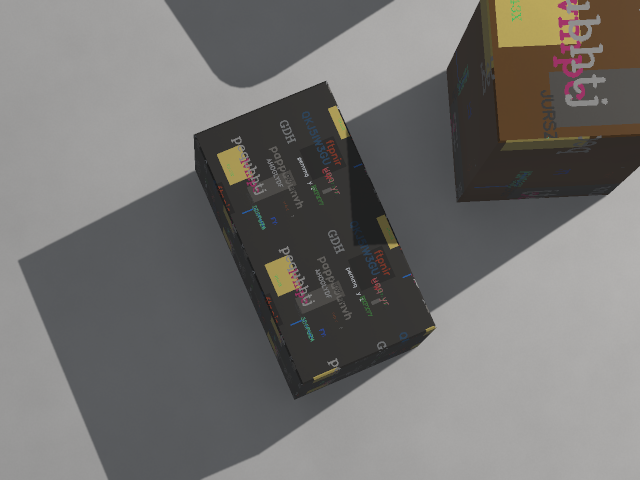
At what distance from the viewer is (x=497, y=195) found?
880 millimetres

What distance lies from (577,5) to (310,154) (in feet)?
0.45

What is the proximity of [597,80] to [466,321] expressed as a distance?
6.43 inches

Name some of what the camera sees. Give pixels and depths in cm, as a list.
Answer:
- box [311, 239]: 80.6 cm

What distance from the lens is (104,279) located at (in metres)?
0.88

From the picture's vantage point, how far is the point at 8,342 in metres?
0.87

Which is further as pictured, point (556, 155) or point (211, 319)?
point (211, 319)

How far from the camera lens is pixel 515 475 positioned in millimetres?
871

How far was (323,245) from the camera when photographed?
806 millimetres

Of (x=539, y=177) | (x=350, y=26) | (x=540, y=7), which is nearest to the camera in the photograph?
(x=540, y=7)

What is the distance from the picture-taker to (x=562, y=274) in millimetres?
889

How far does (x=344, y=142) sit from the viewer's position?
815 millimetres

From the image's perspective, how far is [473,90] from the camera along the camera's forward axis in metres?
0.82

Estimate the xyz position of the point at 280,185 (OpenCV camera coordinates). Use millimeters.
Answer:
(-18, -24, 810)

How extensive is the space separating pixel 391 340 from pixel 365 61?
168mm

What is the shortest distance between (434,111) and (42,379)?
233mm

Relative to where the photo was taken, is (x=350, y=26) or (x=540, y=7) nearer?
(x=540, y=7)

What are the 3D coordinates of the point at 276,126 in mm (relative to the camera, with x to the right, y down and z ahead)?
(-20, -51, 814)
